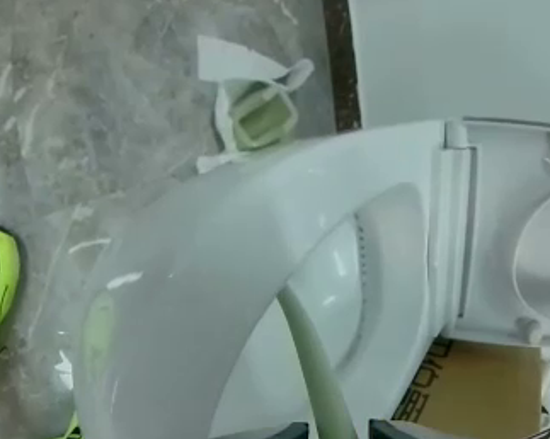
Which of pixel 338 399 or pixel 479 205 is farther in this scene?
pixel 479 205

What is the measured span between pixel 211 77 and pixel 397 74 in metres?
0.487

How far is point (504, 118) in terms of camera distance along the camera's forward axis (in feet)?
0.891

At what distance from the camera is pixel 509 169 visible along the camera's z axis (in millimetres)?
285

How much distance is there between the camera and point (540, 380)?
246 mm

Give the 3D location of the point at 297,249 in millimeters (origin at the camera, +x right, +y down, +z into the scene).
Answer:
(11, 15, 134)

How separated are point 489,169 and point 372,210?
0.192m

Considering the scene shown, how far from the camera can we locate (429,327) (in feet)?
1.182

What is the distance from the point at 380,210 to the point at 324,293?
0.618 ft

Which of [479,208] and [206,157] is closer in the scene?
[479,208]

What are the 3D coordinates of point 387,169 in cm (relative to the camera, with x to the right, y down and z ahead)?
(9.2, -4.6, 21.0)

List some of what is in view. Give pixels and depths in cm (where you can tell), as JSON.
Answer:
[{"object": "bowl", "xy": [167, 298]}, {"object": "brush holder", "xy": [254, 109], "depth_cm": 58.4}]

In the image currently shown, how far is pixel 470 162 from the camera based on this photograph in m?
0.324

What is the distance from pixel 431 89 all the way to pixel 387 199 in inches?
20.24

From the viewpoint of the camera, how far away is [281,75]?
2.179 feet

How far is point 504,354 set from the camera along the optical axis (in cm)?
33.1

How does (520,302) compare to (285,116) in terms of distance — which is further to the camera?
(285,116)

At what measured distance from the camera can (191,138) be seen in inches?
21.79
